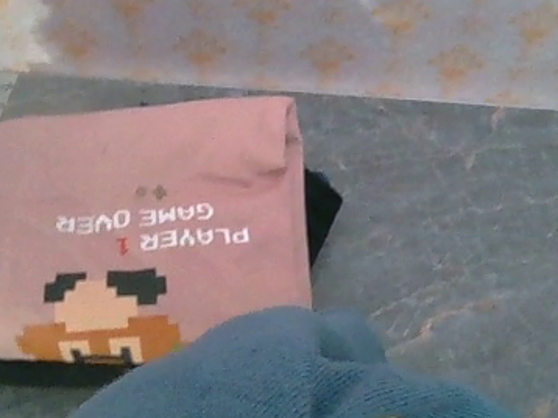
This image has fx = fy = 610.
Camera-to-pink shirt @ (144,226) range?
44.8 cm
Give the range difference of the spot at pixel (388,270) relative to the spot at pixel (38,329).
16.1 cm
Need to know the nearer one: the spot at pixel (544,323) or the spot at pixel (164,161).
the spot at pixel (164,161)
distance from camera to the spot at pixel (331,290)?
56.0 cm
